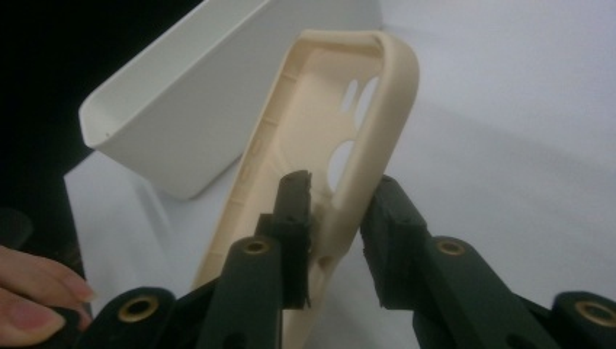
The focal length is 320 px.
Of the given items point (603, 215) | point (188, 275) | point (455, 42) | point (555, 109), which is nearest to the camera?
point (603, 215)

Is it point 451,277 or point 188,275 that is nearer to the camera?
point 451,277

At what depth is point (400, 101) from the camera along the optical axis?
0.258 ft

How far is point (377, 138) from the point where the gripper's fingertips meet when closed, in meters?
0.037

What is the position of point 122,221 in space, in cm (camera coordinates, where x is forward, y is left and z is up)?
(31.1, 18.3, -4.6)

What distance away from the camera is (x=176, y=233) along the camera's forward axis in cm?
27.0

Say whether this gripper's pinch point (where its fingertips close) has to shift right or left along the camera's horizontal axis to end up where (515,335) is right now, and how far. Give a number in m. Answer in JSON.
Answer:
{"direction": "right", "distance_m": 0.023}

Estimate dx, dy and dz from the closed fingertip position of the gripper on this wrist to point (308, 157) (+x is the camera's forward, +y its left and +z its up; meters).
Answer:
(0.035, 0.008, 0.014)

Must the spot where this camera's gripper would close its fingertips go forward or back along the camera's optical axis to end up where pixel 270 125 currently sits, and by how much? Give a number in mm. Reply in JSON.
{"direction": "forward", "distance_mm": 68}

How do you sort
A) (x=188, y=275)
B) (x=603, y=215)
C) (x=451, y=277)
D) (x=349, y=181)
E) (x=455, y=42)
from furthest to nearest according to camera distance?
(x=455, y=42), (x=188, y=275), (x=603, y=215), (x=349, y=181), (x=451, y=277)

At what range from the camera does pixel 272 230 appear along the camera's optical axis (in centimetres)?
7.7

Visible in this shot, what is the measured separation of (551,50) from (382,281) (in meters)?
0.237

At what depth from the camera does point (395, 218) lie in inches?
2.95

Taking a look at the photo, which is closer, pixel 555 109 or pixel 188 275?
pixel 555 109

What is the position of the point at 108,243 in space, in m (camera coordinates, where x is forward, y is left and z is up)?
(0.302, 0.191, -0.066)

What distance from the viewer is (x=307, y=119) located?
162mm

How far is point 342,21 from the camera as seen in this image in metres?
0.272

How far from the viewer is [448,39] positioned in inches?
10.52

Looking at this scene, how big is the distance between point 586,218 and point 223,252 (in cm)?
19.1

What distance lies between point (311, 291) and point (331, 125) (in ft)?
0.237

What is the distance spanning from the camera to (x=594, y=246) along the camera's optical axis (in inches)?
5.88

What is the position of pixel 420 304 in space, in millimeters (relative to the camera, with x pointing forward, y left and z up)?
(73, -26, -30)

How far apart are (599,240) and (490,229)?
45mm

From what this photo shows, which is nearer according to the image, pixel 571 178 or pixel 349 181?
pixel 349 181

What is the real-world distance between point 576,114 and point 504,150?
4.5 cm

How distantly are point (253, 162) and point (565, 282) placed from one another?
0.544 ft

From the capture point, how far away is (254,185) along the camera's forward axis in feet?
0.593
